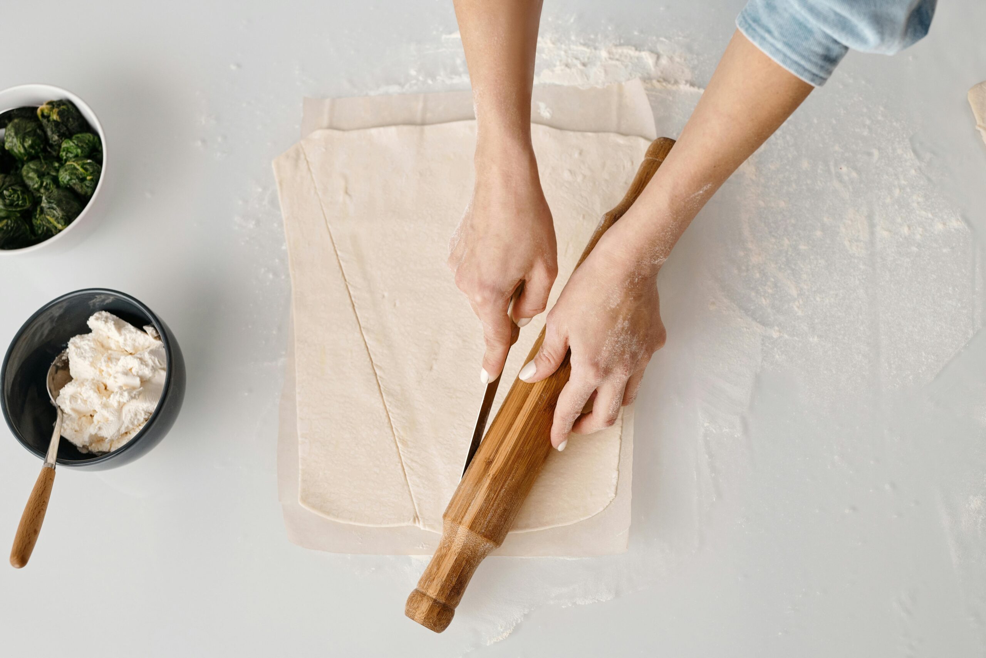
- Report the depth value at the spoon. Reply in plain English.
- The spoon has a depth from the camera of 0.554 m.
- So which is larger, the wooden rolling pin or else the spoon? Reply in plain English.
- Looking at the wooden rolling pin and the spoon, the one that is larger in reality is the wooden rolling pin.
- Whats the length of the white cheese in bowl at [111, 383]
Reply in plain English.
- The longest visible dimension of the white cheese in bowl at [111, 383] is 0.104 m.
